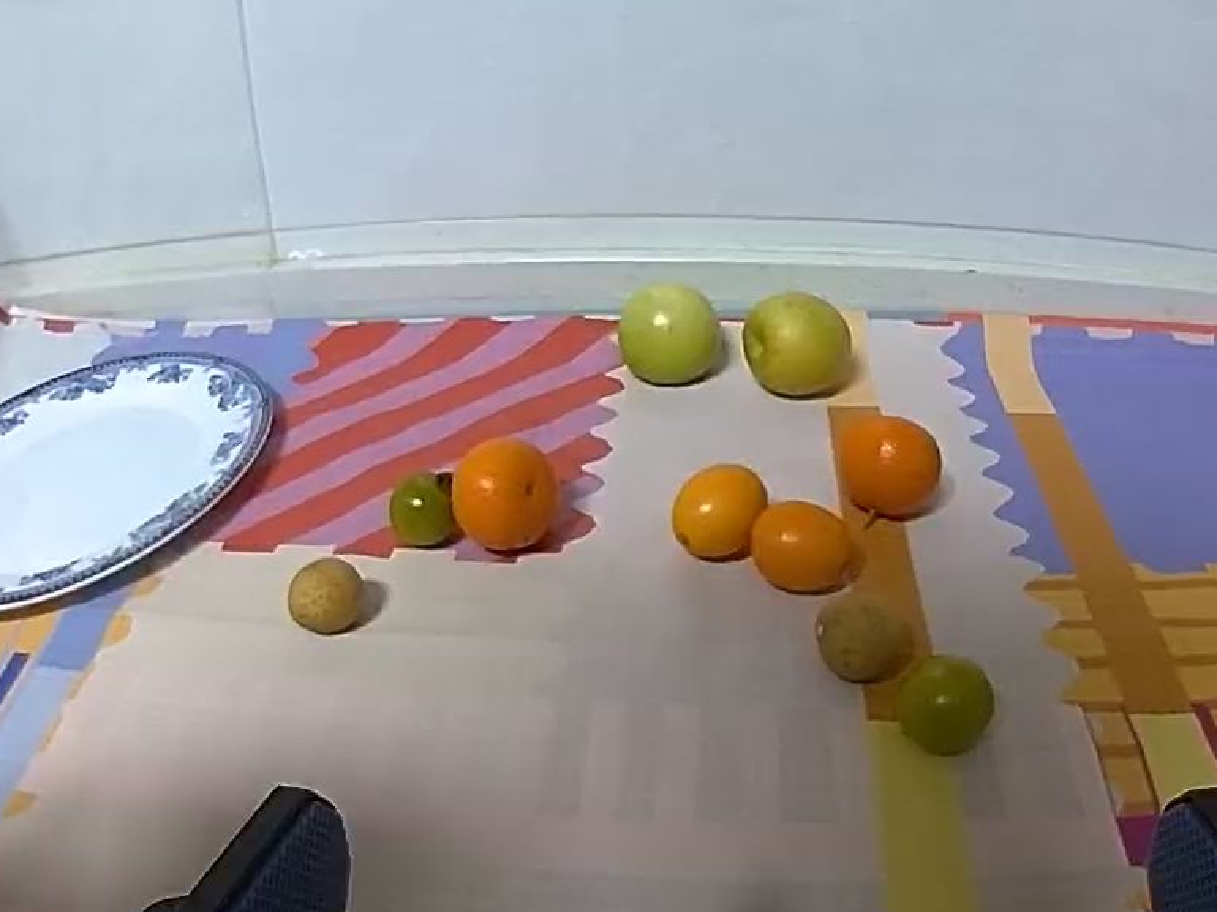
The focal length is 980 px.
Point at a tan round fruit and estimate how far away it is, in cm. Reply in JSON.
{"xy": [862, 640], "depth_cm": 30.0}
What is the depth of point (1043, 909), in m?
0.24
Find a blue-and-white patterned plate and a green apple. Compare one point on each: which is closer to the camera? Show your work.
Blue-and-white patterned plate: at (81, 476), depth: about 39.3 cm
Green apple: at (792, 334), depth: about 43.5 cm
Comparison: 39.3 < 43.5
Closer to the camera: blue-and-white patterned plate
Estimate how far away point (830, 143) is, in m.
0.47
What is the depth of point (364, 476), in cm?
40.0
